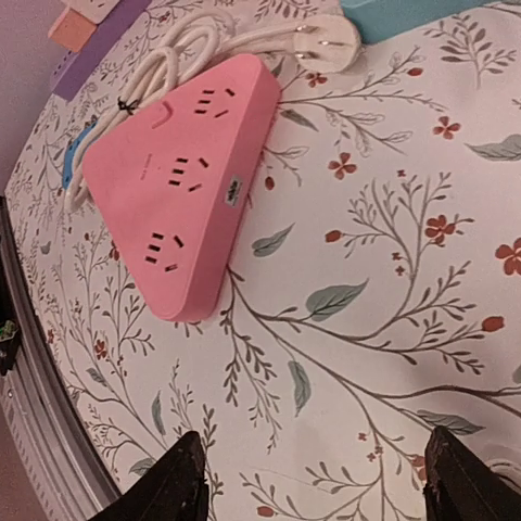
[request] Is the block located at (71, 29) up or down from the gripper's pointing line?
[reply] up
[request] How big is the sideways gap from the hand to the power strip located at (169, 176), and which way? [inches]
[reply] left by 2.9 inches
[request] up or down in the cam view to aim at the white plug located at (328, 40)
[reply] up
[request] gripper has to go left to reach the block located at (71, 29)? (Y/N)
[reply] Y
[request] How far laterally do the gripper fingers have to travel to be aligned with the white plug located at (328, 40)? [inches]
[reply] right by 0.4 inches
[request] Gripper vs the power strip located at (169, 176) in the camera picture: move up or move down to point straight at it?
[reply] up
